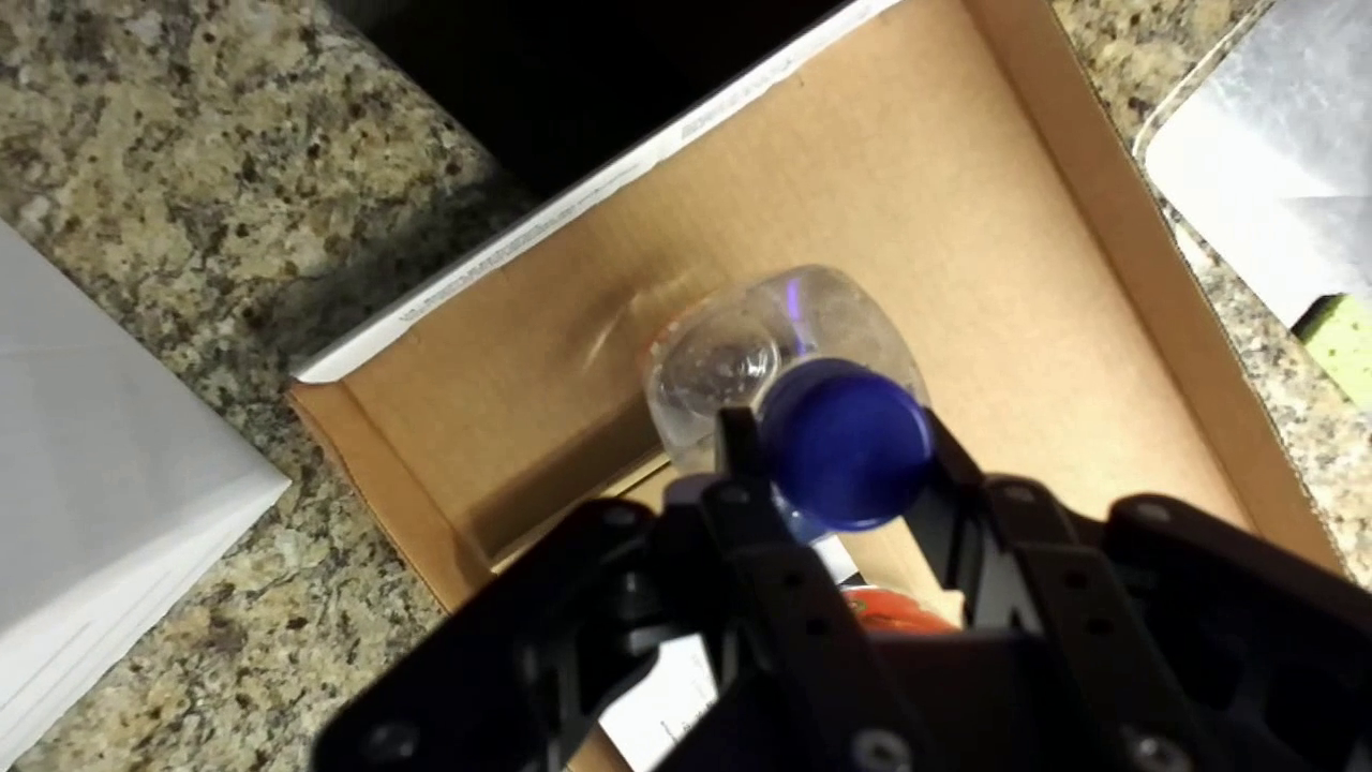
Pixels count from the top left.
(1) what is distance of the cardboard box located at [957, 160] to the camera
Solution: 34.4 centimetres
